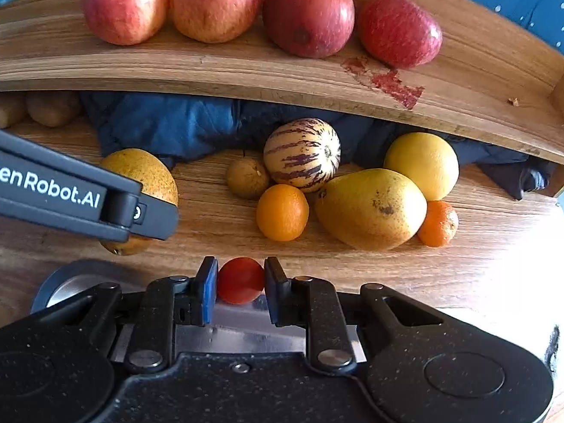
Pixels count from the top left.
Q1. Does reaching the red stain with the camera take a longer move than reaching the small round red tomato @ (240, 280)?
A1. Yes.

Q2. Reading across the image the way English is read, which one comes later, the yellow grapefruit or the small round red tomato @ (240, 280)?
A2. The yellow grapefruit.

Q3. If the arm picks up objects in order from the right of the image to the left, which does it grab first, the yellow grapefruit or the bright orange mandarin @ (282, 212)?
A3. The yellow grapefruit.

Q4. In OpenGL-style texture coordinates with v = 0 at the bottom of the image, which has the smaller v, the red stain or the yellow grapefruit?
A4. The yellow grapefruit.

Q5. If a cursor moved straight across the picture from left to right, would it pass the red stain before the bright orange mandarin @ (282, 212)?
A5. No.

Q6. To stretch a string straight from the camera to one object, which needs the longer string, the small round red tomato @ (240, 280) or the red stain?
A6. The red stain.

